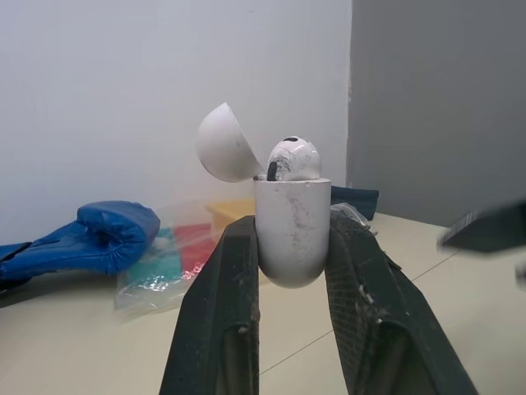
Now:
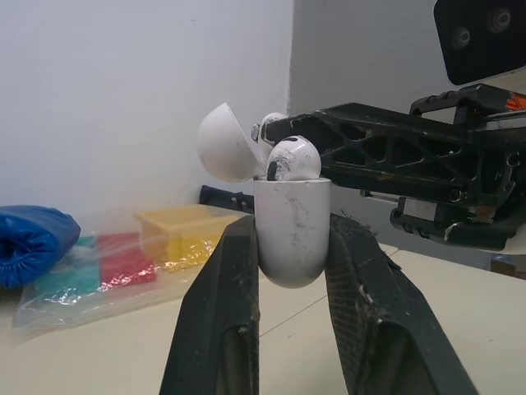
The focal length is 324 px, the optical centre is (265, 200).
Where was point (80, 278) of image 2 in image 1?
[165, 267]
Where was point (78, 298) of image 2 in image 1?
[166, 285]
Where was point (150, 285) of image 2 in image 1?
hidden
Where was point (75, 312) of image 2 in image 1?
[163, 298]
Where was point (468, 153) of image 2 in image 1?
moved
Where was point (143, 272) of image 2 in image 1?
hidden
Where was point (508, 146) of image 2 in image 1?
moved
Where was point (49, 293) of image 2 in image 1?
[141, 280]
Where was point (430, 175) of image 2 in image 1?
moved
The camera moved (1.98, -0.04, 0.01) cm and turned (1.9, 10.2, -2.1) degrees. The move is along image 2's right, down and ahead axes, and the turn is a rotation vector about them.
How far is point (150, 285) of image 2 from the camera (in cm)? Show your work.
Same point in image 1: hidden, so can't triangulate
Depth ≈ 43.4 cm
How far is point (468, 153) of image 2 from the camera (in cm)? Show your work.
Same point in image 1: it moved, so can't triangulate
Depth ≈ 10.5 cm
